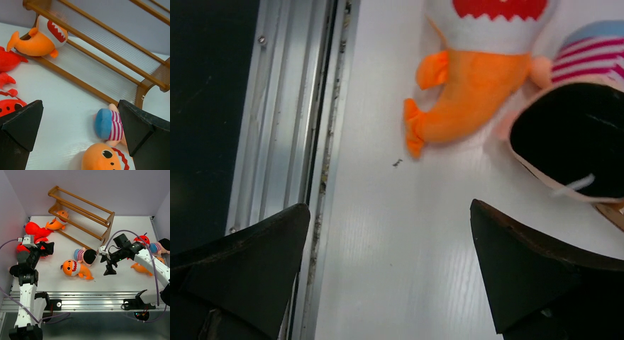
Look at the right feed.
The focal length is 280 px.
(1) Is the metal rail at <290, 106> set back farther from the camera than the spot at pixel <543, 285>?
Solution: Yes
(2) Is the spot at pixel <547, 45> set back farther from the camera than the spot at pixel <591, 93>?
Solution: Yes
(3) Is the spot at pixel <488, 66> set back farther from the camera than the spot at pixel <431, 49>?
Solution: No
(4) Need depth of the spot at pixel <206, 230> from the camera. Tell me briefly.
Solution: 34.7 cm.
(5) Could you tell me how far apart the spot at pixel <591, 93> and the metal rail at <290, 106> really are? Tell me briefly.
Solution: Estimated: 31.2 cm.
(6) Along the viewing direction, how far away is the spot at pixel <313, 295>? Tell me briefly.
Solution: Around 32.8 cm.
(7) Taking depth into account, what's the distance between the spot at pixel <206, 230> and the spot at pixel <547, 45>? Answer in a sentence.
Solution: That's roughly 45.9 cm.
